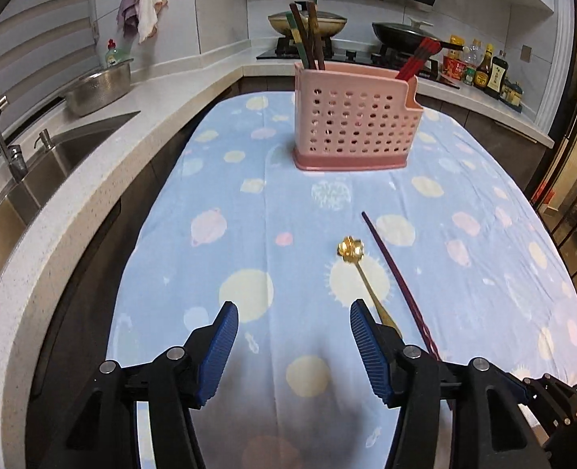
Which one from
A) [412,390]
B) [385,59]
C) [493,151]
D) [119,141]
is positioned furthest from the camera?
[385,59]

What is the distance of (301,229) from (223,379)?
6.79 inches

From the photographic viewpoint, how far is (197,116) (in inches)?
18.63

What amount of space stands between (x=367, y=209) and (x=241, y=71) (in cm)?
66.0

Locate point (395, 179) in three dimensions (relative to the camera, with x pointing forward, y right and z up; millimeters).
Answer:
(335, 157, 81)

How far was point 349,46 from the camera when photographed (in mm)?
966

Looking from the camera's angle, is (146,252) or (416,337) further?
(146,252)

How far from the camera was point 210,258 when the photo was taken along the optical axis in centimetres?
24.7

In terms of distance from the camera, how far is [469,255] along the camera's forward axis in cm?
24.8

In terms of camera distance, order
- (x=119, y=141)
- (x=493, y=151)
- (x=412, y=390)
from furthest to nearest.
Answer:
(x=493, y=151) > (x=119, y=141) > (x=412, y=390)

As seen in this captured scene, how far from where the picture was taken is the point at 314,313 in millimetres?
209

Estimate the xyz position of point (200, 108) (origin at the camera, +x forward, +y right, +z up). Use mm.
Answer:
(475, -196, 281)

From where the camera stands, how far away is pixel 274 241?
260 mm

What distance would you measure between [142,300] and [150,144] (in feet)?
0.83

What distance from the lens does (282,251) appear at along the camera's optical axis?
25.3cm

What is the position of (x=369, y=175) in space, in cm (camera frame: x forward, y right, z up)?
(33.6, 11.7, 8.5)

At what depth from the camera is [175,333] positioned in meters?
0.19

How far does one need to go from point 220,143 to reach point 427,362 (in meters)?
0.42

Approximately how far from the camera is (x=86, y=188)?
0.24 m

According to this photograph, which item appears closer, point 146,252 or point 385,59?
point 146,252

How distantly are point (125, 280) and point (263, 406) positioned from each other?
19.3 cm

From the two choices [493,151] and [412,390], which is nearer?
[412,390]

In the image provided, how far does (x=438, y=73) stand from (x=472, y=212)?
102.7 cm
